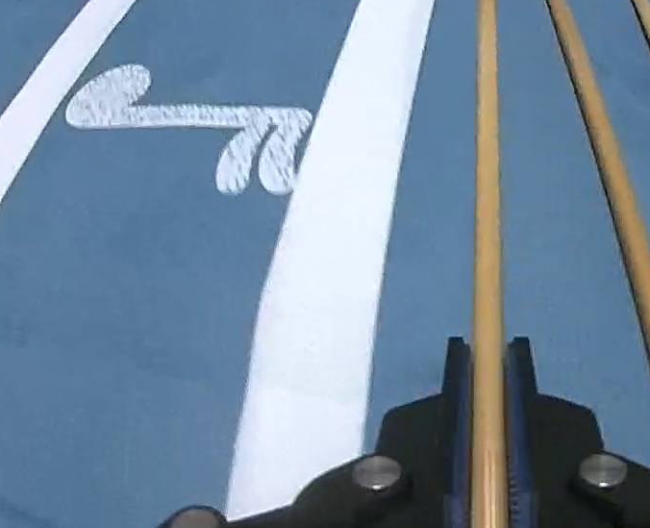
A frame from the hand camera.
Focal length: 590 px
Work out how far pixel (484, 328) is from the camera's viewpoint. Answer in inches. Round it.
About 5 inches.
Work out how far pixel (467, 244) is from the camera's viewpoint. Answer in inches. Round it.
About 6 inches.
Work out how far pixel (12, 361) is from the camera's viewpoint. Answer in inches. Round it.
About 6 inches.
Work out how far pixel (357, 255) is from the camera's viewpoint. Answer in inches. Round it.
About 6 inches.
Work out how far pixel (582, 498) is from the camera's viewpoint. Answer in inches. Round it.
About 3 inches.
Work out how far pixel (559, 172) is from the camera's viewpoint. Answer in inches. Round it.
About 6 inches.
